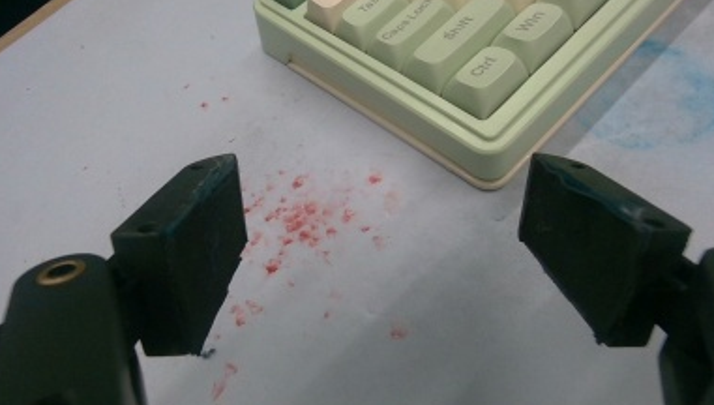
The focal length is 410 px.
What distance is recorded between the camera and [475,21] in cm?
13.8

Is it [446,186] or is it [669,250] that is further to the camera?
[446,186]

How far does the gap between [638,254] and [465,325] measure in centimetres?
5.8

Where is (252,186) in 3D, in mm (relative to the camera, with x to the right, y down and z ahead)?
(-44, -7, 172)

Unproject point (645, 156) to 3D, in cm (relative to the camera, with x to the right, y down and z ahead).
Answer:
(9.2, -1.5, 12.8)

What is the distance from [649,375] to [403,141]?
0.105m

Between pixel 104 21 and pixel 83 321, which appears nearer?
pixel 83 321

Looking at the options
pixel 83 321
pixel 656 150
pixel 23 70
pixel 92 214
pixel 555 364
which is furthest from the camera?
pixel 23 70

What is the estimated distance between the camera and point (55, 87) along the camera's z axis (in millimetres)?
268

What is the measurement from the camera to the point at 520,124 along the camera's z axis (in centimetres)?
12.4

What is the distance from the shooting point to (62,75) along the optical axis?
0.894ft

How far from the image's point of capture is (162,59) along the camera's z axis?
24.6 centimetres

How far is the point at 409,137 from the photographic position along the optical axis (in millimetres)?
154

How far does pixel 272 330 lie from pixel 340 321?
24 millimetres

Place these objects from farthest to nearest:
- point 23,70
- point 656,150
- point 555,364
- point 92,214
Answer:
point 23,70, point 92,214, point 656,150, point 555,364

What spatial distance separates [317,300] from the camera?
137 mm

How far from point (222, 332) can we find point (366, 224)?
0.063 m

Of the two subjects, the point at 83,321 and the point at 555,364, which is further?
the point at 555,364

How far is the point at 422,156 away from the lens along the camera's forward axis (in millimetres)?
154

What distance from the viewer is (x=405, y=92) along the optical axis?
14.2 cm

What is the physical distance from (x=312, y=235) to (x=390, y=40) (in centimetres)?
7.6

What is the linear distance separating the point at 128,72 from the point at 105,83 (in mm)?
16

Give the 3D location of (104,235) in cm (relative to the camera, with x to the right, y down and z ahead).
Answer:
(-11.4, 1.5, 18.4)
